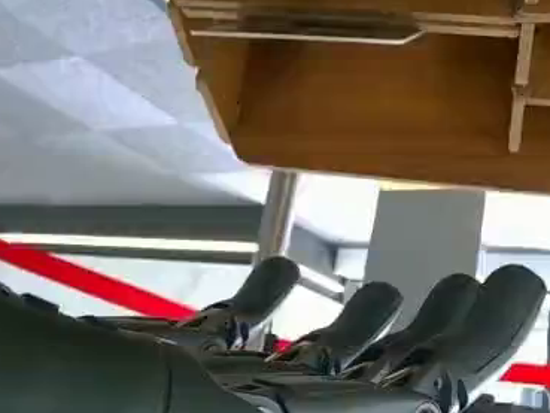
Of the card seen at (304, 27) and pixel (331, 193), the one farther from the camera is pixel (331, 193).
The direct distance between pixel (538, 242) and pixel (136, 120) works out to 2.2 m.
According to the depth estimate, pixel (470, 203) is 1.2 m from the camera.
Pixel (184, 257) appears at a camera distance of 3.8 m.
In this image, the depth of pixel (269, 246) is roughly 1.7 m.
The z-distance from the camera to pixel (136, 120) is 2.9 m.
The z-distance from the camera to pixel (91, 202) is 4.4 m.
